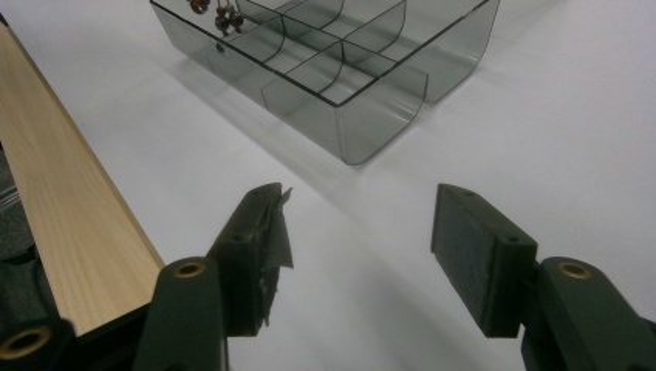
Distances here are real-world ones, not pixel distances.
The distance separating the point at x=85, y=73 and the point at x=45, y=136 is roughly 2.3 in.
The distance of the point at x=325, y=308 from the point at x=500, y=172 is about 4.1 in.
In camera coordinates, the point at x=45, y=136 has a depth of 9.9 in.
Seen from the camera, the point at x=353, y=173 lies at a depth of 6.7 in.
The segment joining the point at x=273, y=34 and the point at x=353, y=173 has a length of 5.7 in.
